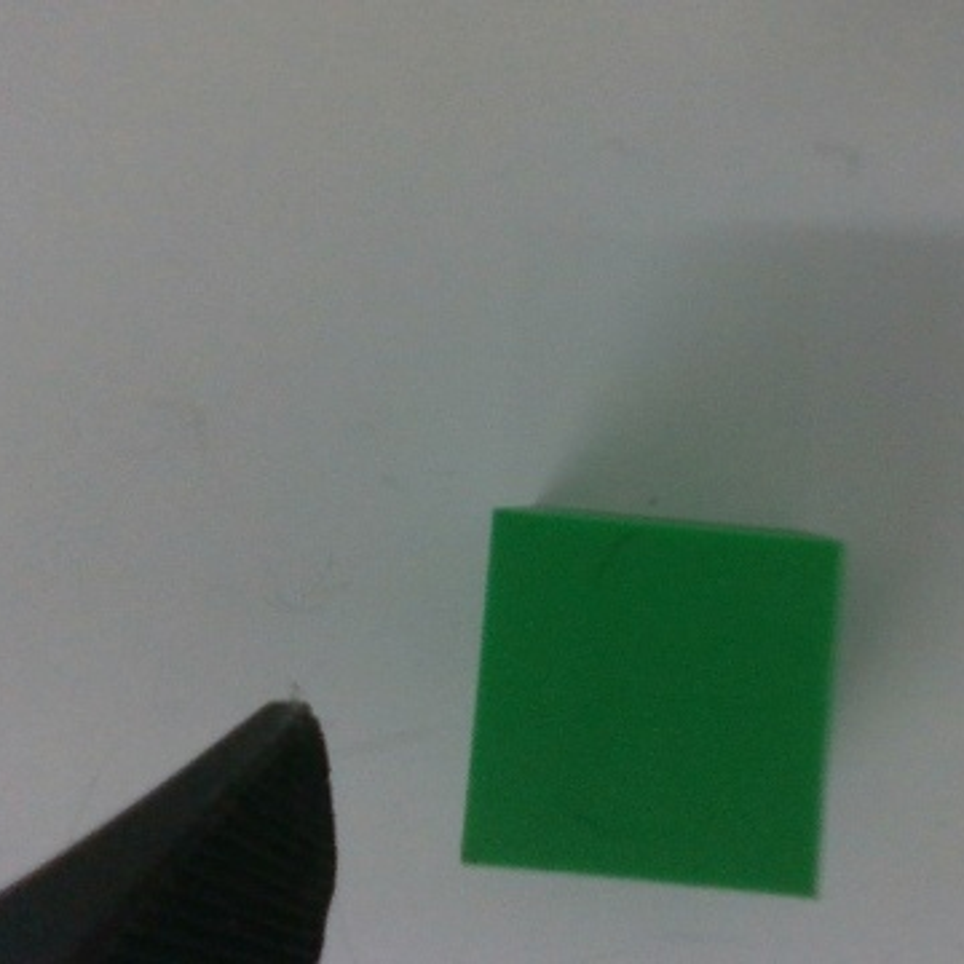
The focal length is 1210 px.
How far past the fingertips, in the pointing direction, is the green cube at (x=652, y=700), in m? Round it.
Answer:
Approximately 0.04 m.
